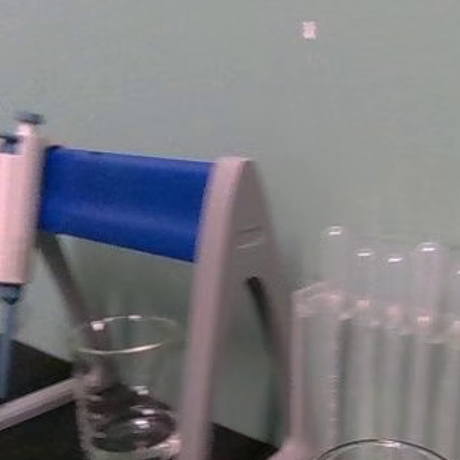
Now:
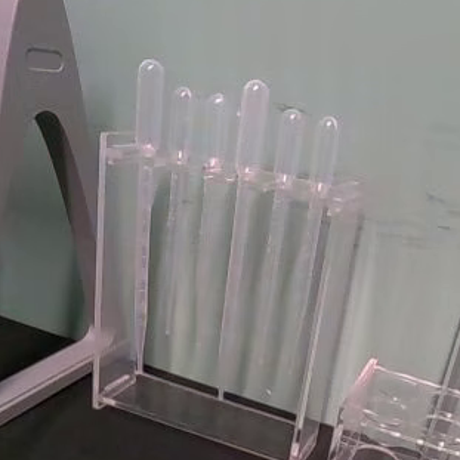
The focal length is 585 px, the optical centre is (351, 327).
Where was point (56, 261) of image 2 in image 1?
[259, 380]
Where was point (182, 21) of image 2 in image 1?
[361, 179]
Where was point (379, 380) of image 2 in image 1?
out of view
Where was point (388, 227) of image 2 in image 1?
out of view
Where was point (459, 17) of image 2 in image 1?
out of view
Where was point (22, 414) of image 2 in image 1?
out of view
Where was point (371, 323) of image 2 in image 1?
out of view
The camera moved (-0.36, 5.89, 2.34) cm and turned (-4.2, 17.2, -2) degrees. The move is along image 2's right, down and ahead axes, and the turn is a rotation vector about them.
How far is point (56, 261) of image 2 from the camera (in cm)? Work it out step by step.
Same point in image 1: (259, 380)
Lens distortion: small
Corrected for the turn = (259, 380) rotated by (4.2, -17.2, 2) degrees = (63, 333)
Shift in y = 333 − 261 = 72 px
Pixels from centre = 333 − 327 = 6 px
Depth = (focal length × move down − pixels from centre × move ahead) / shift = (585 × 5.89 − 6 × 2.34) / 72 = (3445.65 − 14.04) / 72 = 3431.61 / 72 = 47.7 cm
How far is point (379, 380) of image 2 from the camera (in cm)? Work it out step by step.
Same point in image 1: out of view, so can't triangulate
Depth ≈ 41.0 cm
